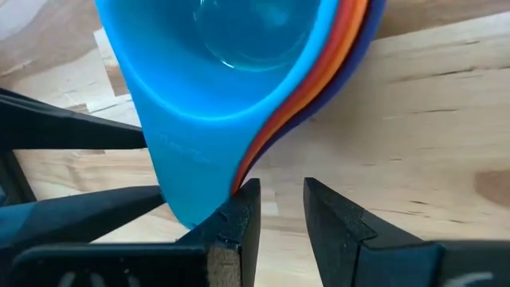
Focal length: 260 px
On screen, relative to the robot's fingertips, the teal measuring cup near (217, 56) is higher.
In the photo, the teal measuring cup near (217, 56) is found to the left of the gripper.
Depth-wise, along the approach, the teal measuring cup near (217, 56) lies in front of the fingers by 3 cm.
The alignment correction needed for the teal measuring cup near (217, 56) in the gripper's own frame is 3 cm left and 5 cm up.
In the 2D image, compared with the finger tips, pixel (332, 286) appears lower.
